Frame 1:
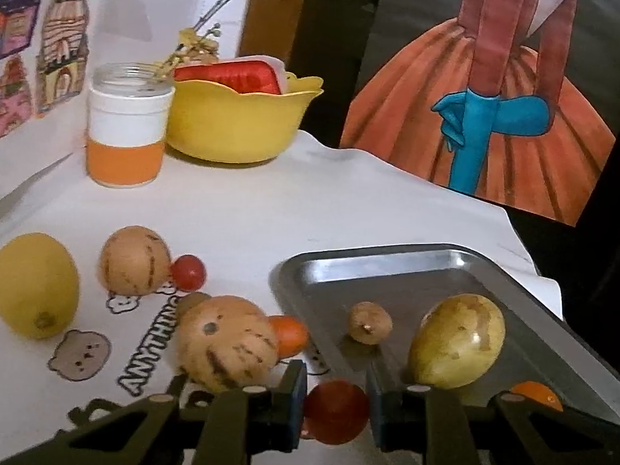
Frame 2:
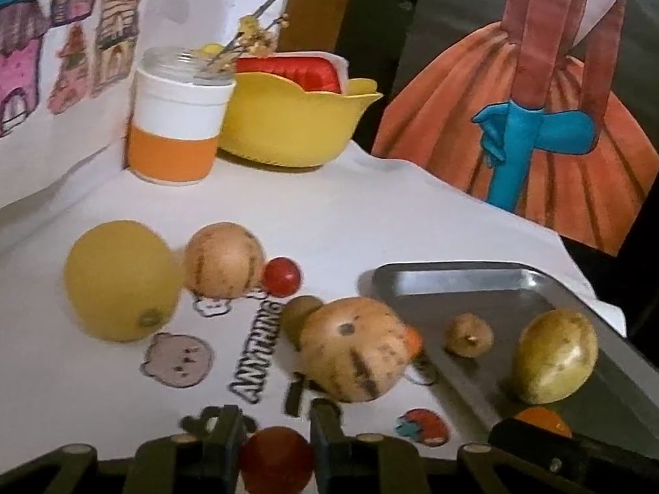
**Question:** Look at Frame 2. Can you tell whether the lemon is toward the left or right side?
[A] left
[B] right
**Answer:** A

